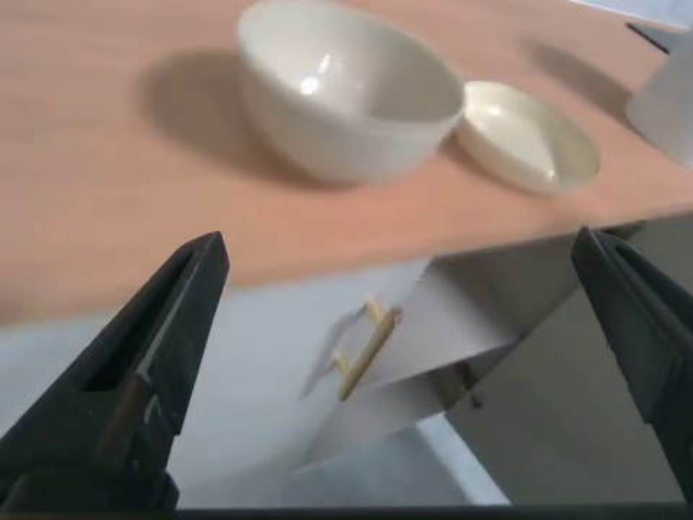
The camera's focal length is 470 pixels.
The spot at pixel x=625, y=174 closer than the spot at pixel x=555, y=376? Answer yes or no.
Yes.
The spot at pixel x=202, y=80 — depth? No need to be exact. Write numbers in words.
Three hundred forty-four millimetres.
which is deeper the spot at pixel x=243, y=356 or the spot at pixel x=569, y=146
The spot at pixel x=569, y=146.
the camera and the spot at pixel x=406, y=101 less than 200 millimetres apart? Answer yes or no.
No.
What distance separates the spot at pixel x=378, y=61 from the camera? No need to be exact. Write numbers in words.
Three hundred thirty-six millimetres.
